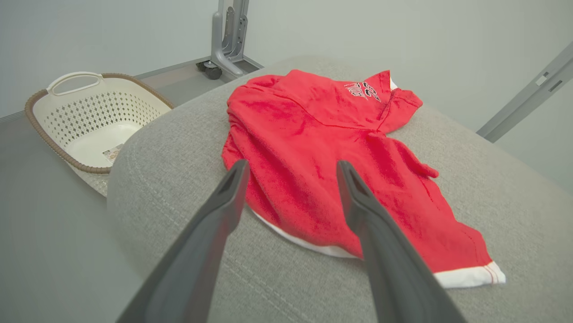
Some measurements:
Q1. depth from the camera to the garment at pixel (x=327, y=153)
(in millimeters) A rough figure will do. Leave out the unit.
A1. 243

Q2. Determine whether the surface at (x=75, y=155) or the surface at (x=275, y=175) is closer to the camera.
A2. surface at (x=275, y=175)

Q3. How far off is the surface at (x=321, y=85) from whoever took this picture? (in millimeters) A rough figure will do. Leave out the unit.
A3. 314

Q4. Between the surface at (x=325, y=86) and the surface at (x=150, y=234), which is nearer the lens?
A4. surface at (x=150, y=234)

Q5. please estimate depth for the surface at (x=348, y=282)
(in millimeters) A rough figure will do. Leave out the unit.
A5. 181

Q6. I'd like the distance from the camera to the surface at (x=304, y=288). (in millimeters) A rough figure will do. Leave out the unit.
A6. 177

